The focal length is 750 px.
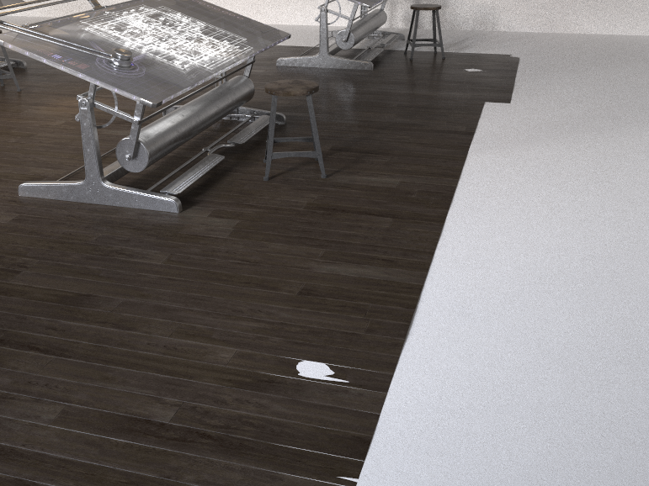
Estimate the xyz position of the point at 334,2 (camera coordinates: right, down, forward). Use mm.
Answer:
(132, -3135, 9503)

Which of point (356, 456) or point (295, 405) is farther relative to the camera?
point (295, 405)

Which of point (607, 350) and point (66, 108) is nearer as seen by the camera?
point (607, 350)

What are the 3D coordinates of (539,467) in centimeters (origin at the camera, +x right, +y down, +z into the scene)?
(61, 63, 216)

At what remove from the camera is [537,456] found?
221cm

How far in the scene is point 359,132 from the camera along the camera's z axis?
5175mm

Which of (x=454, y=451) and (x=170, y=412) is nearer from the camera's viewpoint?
(x=454, y=451)

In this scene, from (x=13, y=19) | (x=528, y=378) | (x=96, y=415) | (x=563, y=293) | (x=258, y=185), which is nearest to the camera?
(x=96, y=415)

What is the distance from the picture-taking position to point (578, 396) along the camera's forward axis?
2.46 meters

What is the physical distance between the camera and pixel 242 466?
2174 mm

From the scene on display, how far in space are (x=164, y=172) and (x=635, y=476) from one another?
3137 millimetres

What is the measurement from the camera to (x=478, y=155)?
4.70 m

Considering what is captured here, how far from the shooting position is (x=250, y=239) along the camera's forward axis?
357cm

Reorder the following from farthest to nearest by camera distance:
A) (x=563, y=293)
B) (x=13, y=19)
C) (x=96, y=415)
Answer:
(x=13, y=19)
(x=563, y=293)
(x=96, y=415)

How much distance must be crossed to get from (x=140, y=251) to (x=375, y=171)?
1.59 m

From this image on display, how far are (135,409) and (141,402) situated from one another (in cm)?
4

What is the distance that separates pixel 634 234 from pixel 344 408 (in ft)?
6.34

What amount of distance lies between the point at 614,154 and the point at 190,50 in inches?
106

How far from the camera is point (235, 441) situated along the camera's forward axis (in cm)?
227

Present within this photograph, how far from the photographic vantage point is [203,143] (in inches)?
196

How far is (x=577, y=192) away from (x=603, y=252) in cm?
76

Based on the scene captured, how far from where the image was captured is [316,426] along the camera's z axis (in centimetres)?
233

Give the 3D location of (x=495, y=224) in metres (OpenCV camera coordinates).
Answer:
(0.85, -0.10, 3.71)
